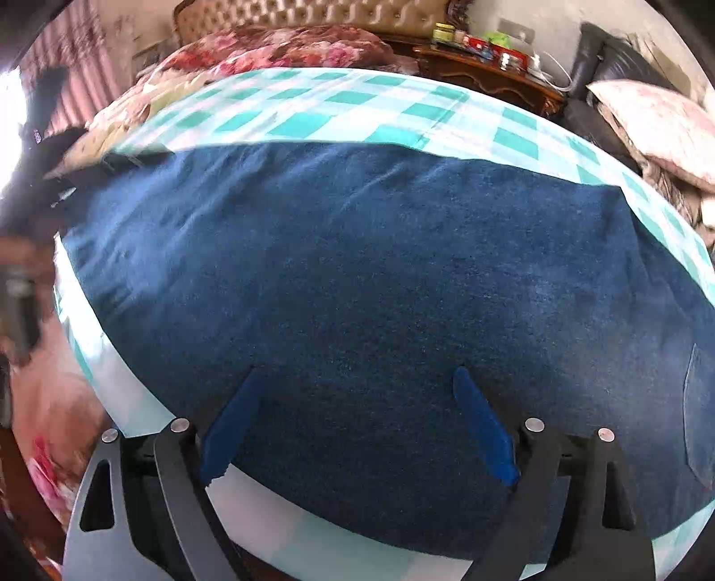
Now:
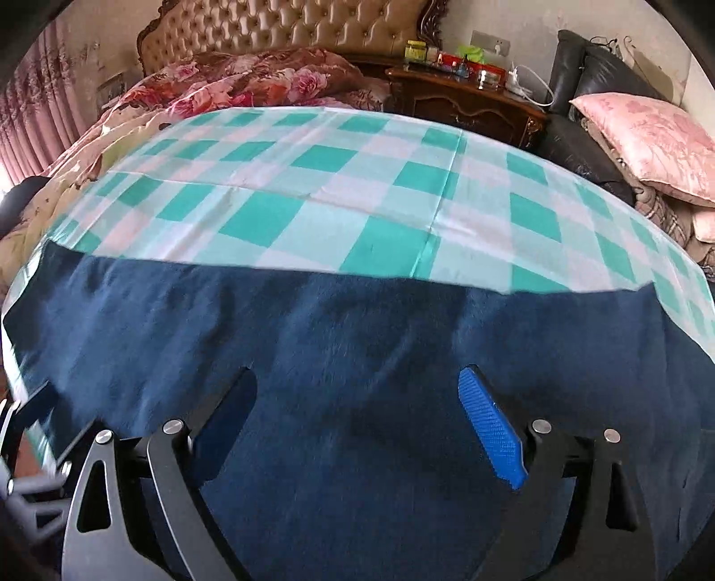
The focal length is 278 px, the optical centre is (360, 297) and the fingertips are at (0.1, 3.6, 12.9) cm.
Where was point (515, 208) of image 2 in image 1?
[498, 134]
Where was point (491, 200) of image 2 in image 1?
[479, 128]
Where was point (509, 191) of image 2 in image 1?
[496, 126]
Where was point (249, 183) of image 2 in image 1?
[290, 109]
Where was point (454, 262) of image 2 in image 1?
[438, 150]
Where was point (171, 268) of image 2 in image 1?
[228, 148]
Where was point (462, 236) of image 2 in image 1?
[447, 139]
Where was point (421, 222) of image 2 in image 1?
[417, 130]
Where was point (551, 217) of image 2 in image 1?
[531, 145]
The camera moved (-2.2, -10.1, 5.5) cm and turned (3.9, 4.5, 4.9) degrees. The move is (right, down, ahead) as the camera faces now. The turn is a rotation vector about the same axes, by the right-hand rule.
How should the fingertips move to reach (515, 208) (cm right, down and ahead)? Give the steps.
Match in image 1: (498, 134)
Lens distortion: too large to triangulate
Depth ≈ 22.6 cm
Right of the camera ≈ 15.0 cm
Down from the camera ≈ -8.6 cm
Offset = (right, down, depth) − fingertips = (15.0, -8.6, 22.6) − (0.1, 3.6, 12.9) = (14.9, -12.2, 9.7) cm
Would the fingertips close on that exact spot? no
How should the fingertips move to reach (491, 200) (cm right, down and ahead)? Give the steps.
Match in image 1: (479, 128)
Lens distortion: too large to triangulate
Depth ≈ 23.0 cm
Right of the camera ≈ 12.4 cm
Down from the camera ≈ -9.1 cm
Offset = (right, down, depth) − fingertips = (12.4, -9.1, 23.0) − (0.1, 3.6, 12.9) = (12.3, -12.7, 10.1) cm
Would the fingertips close on that exact spot? no
